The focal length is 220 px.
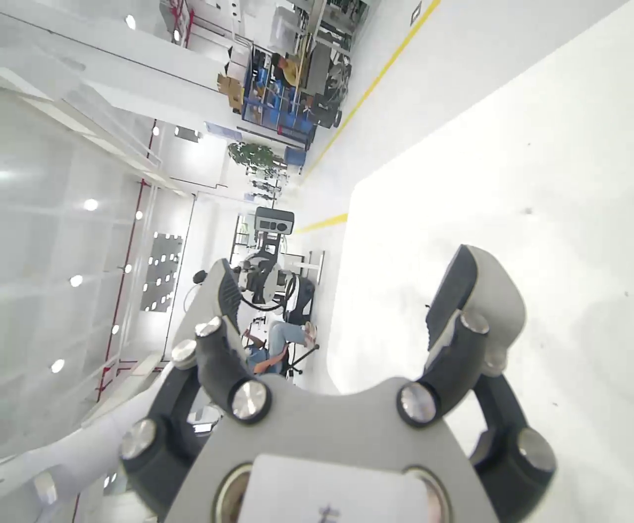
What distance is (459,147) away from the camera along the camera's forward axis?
0.34 meters

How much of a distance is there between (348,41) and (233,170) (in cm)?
471.5

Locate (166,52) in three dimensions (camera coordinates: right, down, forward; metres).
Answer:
(-3.350, -3.802, 4.363)

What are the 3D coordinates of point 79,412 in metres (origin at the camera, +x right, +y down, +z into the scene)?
(-5.456, 3.566, 4.650)

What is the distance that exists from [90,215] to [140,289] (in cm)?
233.3

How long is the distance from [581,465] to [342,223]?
99.67 inches

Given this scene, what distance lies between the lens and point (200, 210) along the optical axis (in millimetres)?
6527

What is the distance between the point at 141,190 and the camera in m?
6.14

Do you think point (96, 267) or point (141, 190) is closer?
point (96, 267)

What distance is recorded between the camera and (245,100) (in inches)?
178.67

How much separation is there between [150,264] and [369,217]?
771.2 cm

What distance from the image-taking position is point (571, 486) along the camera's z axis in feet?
0.56

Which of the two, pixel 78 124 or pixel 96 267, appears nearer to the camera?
pixel 78 124

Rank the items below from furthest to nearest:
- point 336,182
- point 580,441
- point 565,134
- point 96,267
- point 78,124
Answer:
point 96,267, point 78,124, point 336,182, point 565,134, point 580,441

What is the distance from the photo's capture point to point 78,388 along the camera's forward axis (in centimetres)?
464.5

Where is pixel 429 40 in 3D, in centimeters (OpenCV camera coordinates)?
(69.3, -152.2, 164.2)

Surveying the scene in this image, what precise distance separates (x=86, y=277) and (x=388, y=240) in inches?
270.78

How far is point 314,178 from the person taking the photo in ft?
14.76

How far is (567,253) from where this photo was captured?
0.20 meters

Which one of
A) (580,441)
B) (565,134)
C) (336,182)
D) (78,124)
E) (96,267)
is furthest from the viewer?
(96,267)

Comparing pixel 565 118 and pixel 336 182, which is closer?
pixel 565 118

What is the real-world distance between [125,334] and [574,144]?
338.97 inches

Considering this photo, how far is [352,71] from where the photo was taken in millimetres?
3364
